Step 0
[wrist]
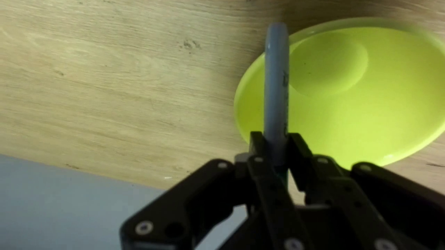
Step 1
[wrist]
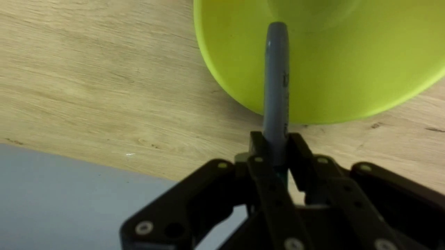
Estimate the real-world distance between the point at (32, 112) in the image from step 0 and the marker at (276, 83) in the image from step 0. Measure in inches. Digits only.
16.1
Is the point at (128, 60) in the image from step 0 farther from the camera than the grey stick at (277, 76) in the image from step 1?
Yes
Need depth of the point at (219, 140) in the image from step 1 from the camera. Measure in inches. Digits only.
14.3
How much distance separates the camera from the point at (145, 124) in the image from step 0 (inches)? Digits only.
14.9
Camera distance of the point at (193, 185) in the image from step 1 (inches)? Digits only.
4.1
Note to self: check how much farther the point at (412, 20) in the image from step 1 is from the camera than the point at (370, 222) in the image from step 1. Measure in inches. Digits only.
4.1
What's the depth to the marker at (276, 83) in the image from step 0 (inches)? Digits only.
5.9
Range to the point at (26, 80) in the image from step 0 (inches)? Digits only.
13.6
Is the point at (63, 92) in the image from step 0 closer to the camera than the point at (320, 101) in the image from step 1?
No
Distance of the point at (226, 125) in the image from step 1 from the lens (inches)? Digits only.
13.3
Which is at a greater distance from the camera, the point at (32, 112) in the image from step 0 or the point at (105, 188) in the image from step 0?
point at (105, 188) in the image from step 0
